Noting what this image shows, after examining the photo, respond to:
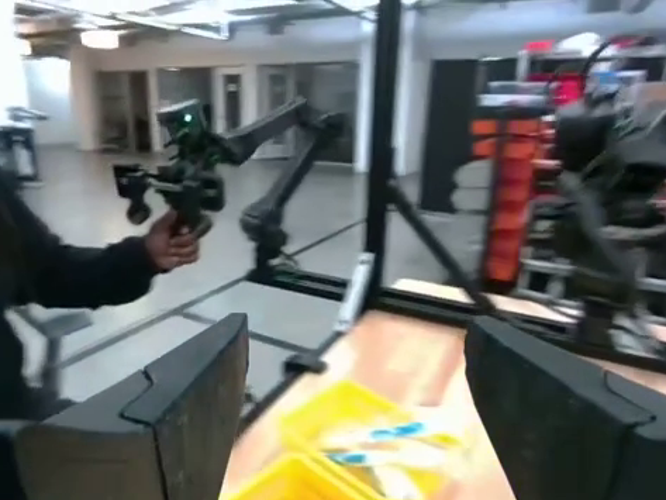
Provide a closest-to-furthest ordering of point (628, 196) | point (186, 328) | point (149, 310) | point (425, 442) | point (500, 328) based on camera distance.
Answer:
point (500, 328), point (425, 442), point (628, 196), point (186, 328), point (149, 310)

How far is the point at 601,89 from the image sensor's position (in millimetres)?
510

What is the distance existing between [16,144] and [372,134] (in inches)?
199.70

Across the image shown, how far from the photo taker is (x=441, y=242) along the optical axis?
0.77 m

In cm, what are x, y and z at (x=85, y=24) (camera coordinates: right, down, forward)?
(-272.6, -247.6, 482.6)

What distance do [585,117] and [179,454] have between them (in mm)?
547

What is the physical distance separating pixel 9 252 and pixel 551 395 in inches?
28.41

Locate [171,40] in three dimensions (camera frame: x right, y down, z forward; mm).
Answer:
(-1877, -2425, 5148)

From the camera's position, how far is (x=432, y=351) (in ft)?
2.29

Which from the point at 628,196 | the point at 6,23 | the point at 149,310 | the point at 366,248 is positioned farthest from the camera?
the point at 6,23

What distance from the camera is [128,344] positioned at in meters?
2.30

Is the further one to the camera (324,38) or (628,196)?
(324,38)

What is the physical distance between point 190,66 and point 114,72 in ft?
2.90

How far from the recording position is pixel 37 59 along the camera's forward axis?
4.76 m

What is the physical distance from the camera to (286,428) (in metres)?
0.44

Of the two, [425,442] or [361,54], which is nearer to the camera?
[425,442]

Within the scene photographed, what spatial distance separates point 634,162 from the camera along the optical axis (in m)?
0.45

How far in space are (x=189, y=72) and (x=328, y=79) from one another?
164.3 cm

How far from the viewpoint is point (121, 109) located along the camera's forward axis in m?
5.27

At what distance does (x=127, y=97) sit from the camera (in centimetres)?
523.6

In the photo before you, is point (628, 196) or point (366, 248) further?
point (366, 248)

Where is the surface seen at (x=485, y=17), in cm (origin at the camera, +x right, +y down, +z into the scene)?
(138.3, -212.4, 421.7)

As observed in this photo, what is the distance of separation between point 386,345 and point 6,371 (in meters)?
0.58
